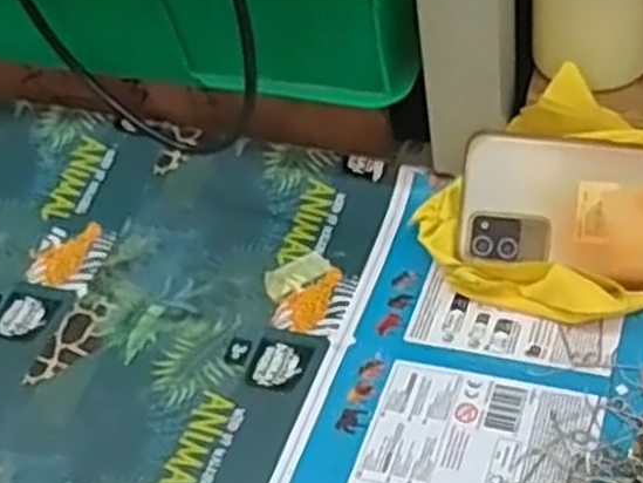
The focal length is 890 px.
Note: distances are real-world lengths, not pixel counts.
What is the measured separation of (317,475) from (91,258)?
0.195m

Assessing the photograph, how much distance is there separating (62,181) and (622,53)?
0.330m

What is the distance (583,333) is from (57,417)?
0.859 ft

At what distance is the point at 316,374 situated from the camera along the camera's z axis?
17.99 inches

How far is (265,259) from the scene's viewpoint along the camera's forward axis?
0.517 m

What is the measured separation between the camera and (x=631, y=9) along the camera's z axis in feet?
1.465

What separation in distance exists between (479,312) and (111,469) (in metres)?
0.192

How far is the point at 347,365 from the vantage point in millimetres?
458

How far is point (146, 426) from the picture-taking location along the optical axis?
0.456 m

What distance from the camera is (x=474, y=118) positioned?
0.485 meters

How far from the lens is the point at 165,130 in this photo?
57.9cm

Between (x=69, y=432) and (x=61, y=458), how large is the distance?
15 millimetres

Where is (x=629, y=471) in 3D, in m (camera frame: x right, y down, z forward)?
(0.136, 0.103, 0.374)

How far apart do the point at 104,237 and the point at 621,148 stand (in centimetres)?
29.2

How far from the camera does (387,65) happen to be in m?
0.466

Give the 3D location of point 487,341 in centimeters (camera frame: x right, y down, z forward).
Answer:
(8.5, 5.1, 45.1)

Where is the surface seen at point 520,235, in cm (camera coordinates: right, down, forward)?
(10.5, -0.4, 46.6)

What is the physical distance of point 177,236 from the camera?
0.540m
